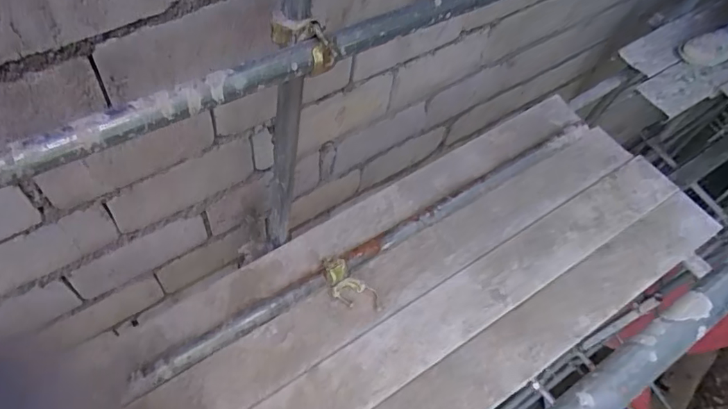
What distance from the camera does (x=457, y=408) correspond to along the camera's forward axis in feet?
4.037

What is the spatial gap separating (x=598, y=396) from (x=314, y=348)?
774mm

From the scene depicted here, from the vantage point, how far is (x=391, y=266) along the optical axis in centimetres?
138.5

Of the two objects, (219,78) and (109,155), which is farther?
(109,155)

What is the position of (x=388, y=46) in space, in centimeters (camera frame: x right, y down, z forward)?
(6.6, -44.1, 141.8)

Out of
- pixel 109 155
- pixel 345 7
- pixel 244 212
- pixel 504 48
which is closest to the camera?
pixel 109 155

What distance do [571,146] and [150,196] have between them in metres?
1.270

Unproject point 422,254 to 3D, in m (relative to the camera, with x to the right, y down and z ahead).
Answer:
(0.155, 0.136, 1.427)

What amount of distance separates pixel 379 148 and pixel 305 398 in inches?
36.62

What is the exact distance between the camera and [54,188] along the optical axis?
105.4 cm

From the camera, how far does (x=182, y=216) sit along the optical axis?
4.703 ft

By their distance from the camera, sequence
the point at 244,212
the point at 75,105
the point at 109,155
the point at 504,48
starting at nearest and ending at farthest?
the point at 75,105 → the point at 109,155 → the point at 244,212 → the point at 504,48

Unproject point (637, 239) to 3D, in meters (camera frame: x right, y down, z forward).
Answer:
(0.772, 0.097, 1.550)

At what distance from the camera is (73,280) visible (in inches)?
52.32

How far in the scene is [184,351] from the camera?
3.755 ft

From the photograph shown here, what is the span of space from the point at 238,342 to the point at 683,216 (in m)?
1.337

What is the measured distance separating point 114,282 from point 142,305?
0.195m

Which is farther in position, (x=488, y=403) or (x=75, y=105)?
(x=488, y=403)

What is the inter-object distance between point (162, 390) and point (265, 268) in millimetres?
380

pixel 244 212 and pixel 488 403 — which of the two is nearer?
pixel 488 403

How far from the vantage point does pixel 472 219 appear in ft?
4.835

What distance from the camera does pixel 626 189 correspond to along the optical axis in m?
1.643

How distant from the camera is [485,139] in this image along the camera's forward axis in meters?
1.632
